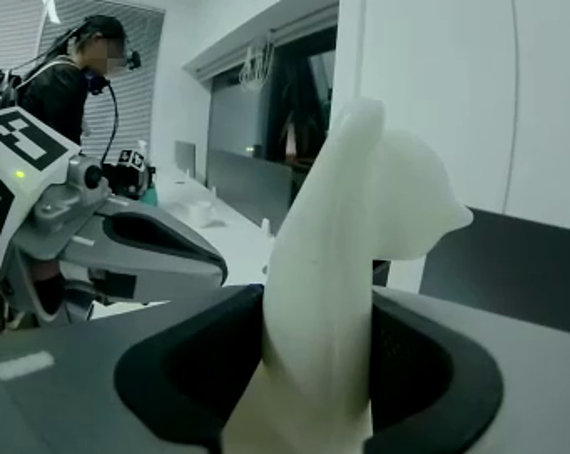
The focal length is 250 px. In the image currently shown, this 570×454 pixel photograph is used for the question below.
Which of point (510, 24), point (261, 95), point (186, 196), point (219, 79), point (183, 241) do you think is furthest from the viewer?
point (219, 79)

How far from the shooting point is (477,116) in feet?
1.431

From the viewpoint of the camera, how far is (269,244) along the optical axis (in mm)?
794

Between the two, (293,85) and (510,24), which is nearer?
(510,24)

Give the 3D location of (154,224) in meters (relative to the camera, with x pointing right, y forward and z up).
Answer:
(-0.103, 0.194, -0.002)

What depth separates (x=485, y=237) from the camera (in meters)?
0.308

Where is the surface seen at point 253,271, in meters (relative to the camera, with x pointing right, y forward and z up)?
(-0.079, 0.647, -0.111)

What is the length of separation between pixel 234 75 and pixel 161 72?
73.5 centimetres

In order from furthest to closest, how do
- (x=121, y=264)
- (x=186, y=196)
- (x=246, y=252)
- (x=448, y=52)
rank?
(x=186, y=196) → (x=246, y=252) → (x=448, y=52) → (x=121, y=264)

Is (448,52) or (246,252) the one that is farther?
(246,252)

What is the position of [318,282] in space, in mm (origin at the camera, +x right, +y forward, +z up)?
(10, 80, -18)

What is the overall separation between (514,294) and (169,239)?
1.404ft

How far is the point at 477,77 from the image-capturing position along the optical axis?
0.405 meters

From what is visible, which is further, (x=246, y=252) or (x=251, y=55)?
(x=251, y=55)

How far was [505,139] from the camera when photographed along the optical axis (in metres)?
0.402

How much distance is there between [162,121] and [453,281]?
2.425m

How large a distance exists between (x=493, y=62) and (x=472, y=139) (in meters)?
0.188

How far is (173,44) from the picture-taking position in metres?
1.794

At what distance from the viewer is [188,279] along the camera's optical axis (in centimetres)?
16.5

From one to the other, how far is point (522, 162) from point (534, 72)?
0.651 feet

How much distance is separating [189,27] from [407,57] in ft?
7.350

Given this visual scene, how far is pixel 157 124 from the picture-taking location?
2.048 m

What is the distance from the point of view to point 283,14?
0.930 meters
